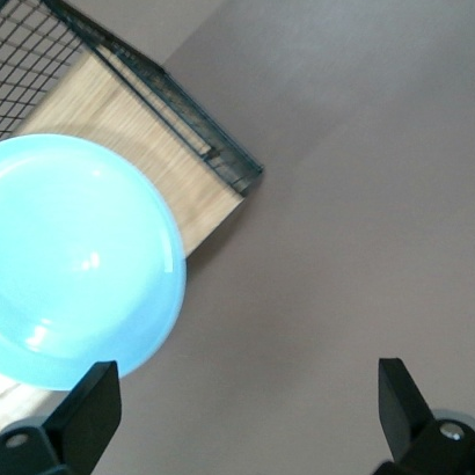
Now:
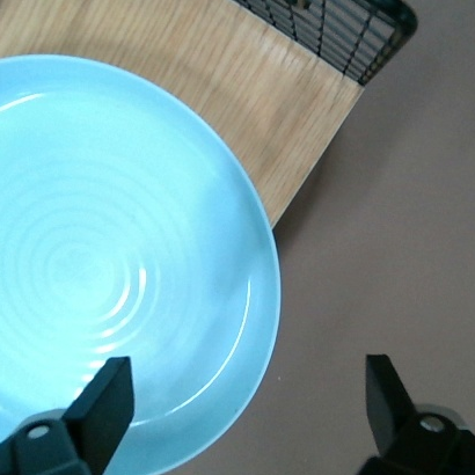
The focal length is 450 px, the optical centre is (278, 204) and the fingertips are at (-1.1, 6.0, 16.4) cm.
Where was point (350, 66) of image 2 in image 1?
[235, 185]
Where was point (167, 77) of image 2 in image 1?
[141, 159]
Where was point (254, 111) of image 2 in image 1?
[188, 188]
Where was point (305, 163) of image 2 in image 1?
[211, 223]
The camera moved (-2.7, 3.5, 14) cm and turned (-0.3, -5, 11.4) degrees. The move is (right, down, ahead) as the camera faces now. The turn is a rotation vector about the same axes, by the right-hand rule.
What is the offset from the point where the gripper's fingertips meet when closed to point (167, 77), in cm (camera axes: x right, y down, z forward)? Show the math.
Match in image 1: (141, 159)
Lens distortion: small
With the camera's turn undone = (141, 159) rotated by (0.3, 5, -11.4) degrees = (176, 181)
Disparity in y = 181 - 77 = 104 px
Pixels from centre = 181 - 204 = -23 px
Depth = (focal length * move down - pixels from centre * move ahead) / disparity = (450 * 3.5 - (-23) * 14) / 104 = (1575 - (-322)) / 104 = 1897 / 104 = 18.2 cm
Right of the camera = (x - centre x) * depth / focal length = (167 - 278) * 18.2 / 450 = -4.5 cm
Down from the camera = (y - centre y) * depth / focal length = (77 - 204) * 18.2 / 450 = -5.1 cm
From the fingertips = (right, down, depth) - fingertips = (-4.5, -5.1, 18.2) - (-1.1, 6.0, 16.4) = (-3.4, -11.1, 1.8) cm
Between the fingers? no
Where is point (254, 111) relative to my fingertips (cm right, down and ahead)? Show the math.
Match in image 1: (188, 188)
Lens distortion: small
With the camera's turn undone = (188, 188) rotated by (0.3, 5, -11.4) degrees = (226, 200)
Disparity in y = 200 - 111 = 89 px
Pixels from centre = 200 - 204 = -4 px
Depth = (focal length * move down - pixels from centre * move ahead) / disparity = (450 * 3.5 - (-4) * 14) / 89 = (1575 - (-56)) / 89 = 1631 / 89 = 18.3 cm
Right of the camera = (x - centre x) * depth / focal length = (254 - 278) * 18.3 / 450 = -1.0 cm
Down from the camera = (y - centre y) * depth / focal length = (111 - 204) * 18.3 / 450 = -3.8 cm
From the fingertips = (right, down, depth) - fingertips = (-1.0, -3.8, 18.3) - (-1.1, 6.0, 16.4) = (0.1, -9.8, 1.9) cm
Between the fingers? no
